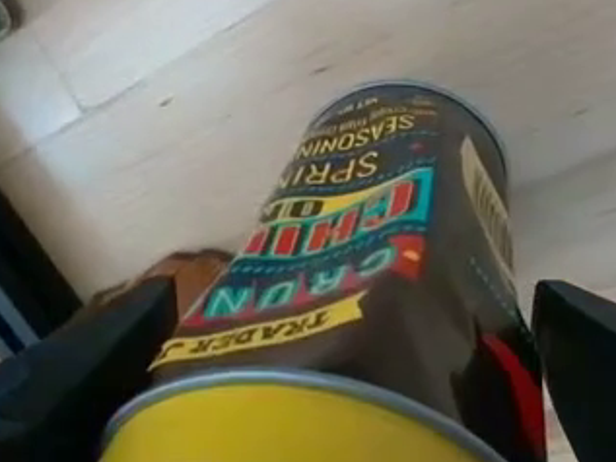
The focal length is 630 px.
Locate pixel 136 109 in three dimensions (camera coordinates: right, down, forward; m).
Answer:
(-0.043, -0.031, 0.155)

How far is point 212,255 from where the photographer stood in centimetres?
16.9

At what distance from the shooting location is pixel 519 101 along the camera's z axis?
0.13m

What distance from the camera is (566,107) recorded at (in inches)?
5.19

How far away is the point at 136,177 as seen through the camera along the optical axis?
0.541ft

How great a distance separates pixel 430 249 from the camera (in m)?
0.08

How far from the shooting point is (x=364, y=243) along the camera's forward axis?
85 mm

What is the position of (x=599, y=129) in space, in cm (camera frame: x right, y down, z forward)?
(6.1, -2.1, 13.2)

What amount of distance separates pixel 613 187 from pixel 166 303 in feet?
0.33

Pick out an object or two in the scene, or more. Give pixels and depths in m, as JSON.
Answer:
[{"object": "jar", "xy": [350, 309], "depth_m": 0.070}]

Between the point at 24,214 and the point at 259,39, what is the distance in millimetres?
91

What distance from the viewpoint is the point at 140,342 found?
0.09 metres

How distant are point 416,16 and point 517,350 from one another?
7.5 centimetres

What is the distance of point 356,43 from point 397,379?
91 millimetres

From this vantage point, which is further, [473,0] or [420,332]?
[473,0]

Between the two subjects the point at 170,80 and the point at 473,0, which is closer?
the point at 473,0

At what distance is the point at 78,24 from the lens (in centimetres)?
14.7

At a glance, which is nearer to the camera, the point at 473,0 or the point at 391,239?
the point at 391,239
